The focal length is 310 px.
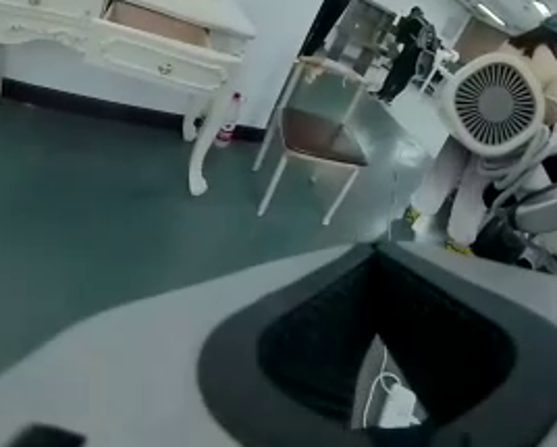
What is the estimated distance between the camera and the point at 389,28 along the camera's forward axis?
3.661 m

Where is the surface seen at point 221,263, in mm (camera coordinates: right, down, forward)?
(-218, 154, 1299)

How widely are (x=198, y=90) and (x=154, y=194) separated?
66.5cm

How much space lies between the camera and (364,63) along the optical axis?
4.043 metres

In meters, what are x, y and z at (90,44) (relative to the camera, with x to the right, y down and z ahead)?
(-0.499, -0.394, 0.681)

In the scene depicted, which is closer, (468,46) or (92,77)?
(92,77)

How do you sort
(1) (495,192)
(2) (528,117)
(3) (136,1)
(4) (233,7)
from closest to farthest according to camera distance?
1. (2) (528,117)
2. (1) (495,192)
3. (3) (136,1)
4. (4) (233,7)

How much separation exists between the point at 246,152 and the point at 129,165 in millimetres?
629

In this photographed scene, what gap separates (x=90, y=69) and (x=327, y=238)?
4.542ft

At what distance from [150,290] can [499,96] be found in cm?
116.8

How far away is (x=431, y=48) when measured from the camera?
139.99 inches

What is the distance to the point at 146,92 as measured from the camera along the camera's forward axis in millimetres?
1504

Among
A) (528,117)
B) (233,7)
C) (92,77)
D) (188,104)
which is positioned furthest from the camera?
(188,104)

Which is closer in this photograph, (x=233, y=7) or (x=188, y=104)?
(x=233, y=7)

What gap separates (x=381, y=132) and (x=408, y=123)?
1.102 m

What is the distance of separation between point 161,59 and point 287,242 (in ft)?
3.118

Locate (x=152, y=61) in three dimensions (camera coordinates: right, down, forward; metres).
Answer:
(-0.348, -0.389, 0.746)

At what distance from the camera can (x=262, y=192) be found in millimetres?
1635

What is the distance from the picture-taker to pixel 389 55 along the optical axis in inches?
153.61

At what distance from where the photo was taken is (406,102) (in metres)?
4.065

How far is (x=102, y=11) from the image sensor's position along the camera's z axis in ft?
2.608

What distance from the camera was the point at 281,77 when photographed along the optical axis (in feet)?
5.287
